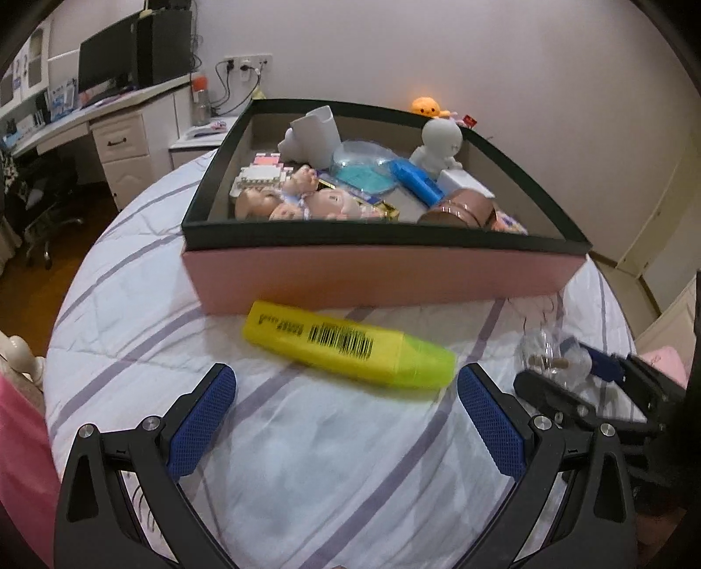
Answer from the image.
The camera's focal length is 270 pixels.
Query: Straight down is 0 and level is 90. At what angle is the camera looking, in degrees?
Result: 41
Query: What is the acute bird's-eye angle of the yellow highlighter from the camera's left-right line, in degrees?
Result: 12
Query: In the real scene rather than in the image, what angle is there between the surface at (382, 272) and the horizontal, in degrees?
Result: 90
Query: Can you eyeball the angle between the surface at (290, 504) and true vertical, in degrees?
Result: 90
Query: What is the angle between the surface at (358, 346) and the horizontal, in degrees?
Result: 11
